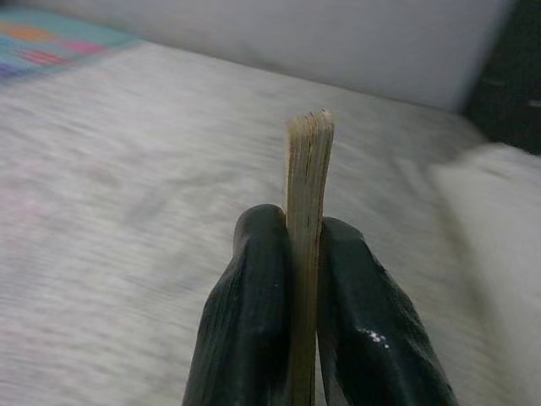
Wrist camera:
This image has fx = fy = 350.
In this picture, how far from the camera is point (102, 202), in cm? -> 47.2 cm
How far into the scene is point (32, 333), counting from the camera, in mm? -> 297 mm
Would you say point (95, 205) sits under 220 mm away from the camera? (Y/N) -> N
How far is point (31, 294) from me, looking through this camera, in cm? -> 32.8 cm
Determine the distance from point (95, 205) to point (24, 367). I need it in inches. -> 9.2 in
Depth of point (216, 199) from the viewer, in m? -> 0.554 m
